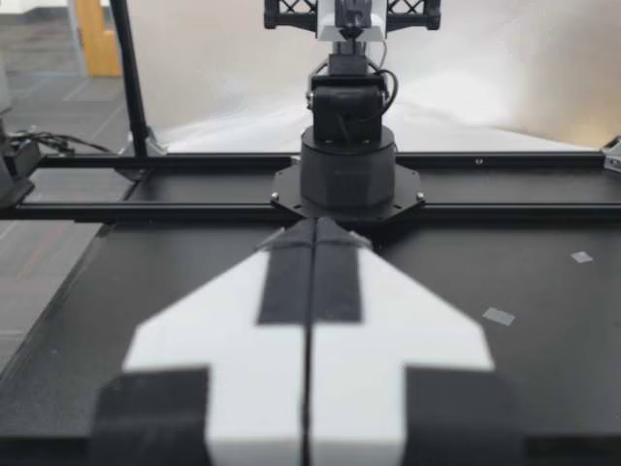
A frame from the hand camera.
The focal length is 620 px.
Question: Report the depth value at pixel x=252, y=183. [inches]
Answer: 36.3 in

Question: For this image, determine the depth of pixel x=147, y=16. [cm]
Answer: 93.1 cm

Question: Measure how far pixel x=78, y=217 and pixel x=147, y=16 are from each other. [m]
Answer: 0.327 m

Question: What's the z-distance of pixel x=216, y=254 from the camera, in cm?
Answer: 74.6 cm

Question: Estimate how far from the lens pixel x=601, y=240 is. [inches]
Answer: 29.3 in

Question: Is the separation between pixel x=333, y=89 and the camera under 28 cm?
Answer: no

